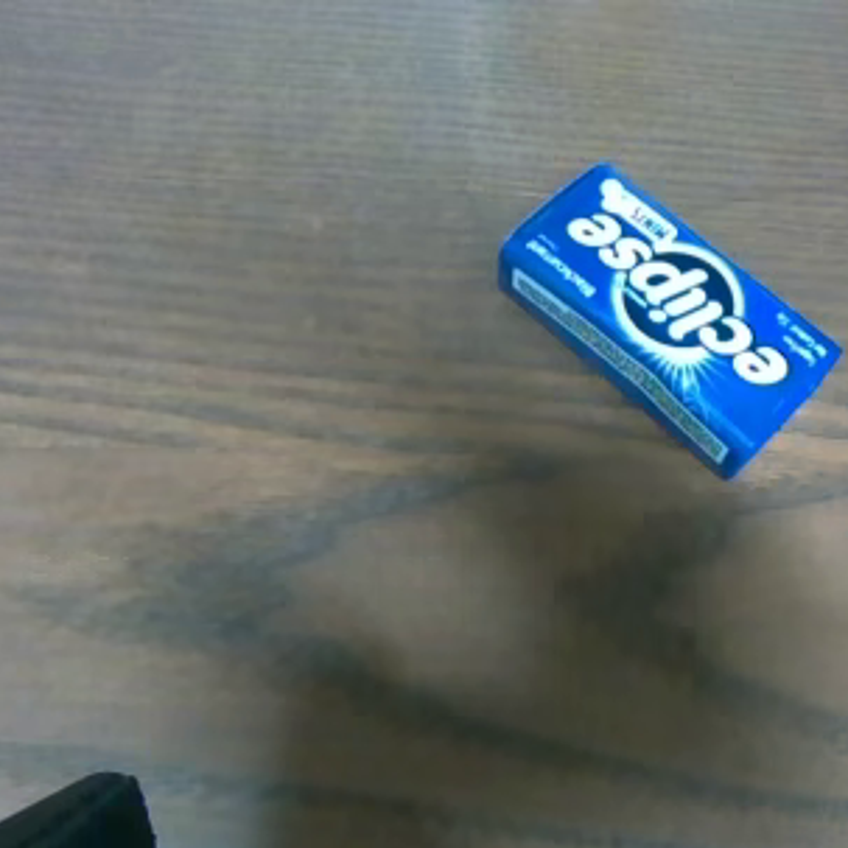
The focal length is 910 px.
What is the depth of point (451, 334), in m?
0.229
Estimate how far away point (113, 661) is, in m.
0.195
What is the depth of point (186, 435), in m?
0.214
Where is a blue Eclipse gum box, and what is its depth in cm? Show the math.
Position in the image: (656, 309)
Edges: (542, 208), (788, 419)
Span in pixels = √((788 - 542)² + (419 - 208)²) = 324 px
Real span ≈ 7.7 cm
Distance from the camera = focal length × real span / span in pixels = 910 × 7.7 / 324 = 21.6 cm
